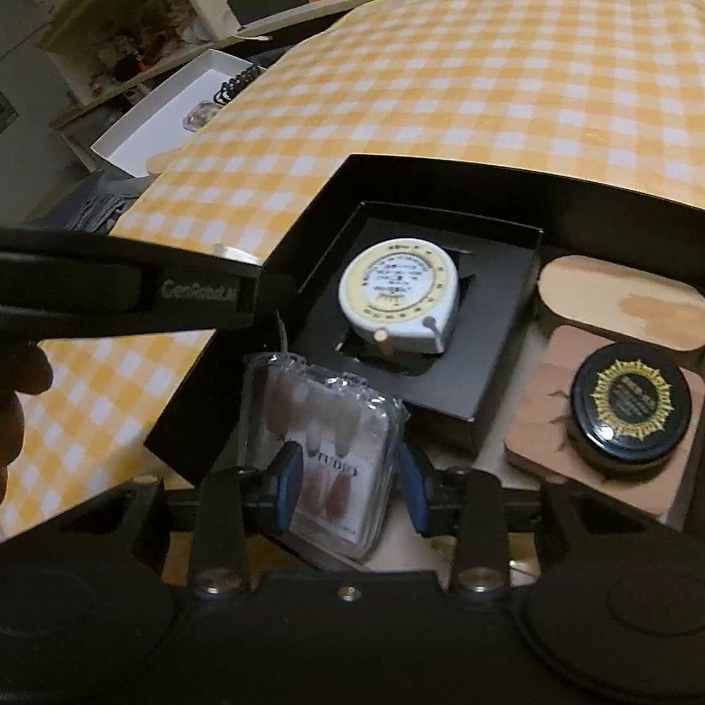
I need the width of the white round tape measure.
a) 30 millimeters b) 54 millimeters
b

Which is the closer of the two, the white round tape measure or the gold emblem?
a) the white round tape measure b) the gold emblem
b

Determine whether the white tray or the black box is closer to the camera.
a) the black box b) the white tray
a

